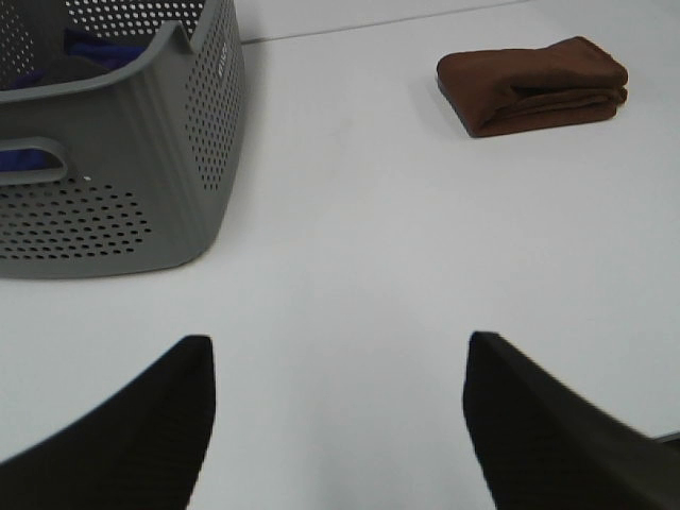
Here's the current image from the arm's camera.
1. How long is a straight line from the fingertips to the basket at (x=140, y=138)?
0.256 meters
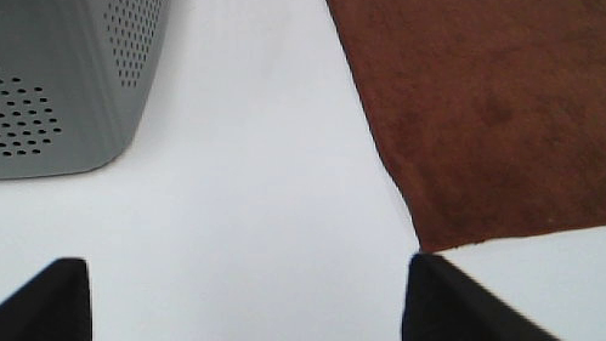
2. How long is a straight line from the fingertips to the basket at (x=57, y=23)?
0.253 meters
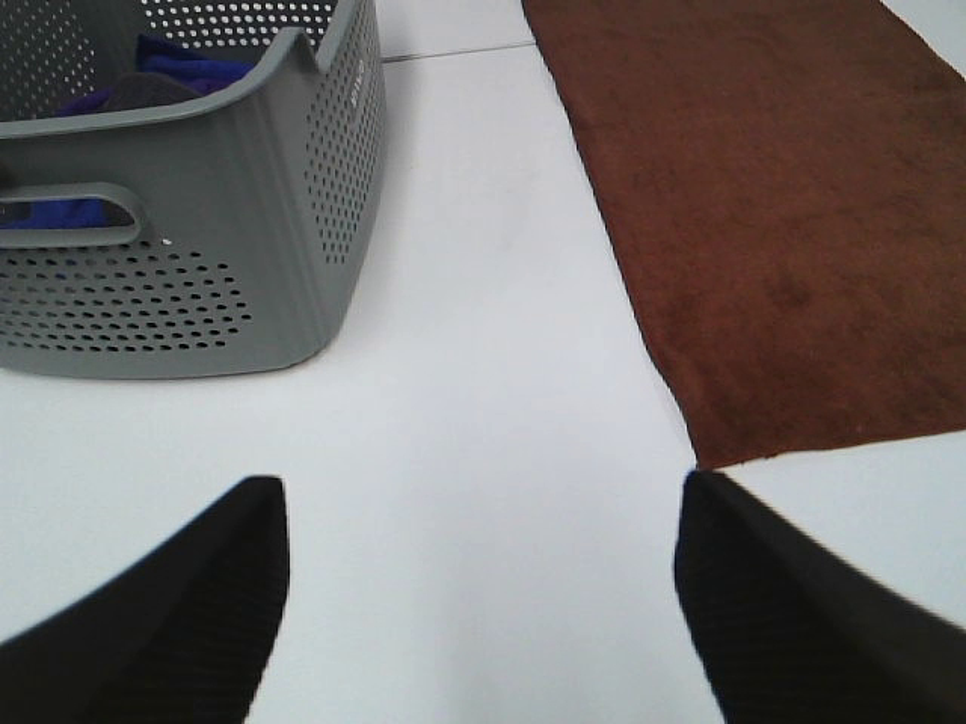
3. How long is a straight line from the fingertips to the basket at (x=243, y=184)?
0.253 meters
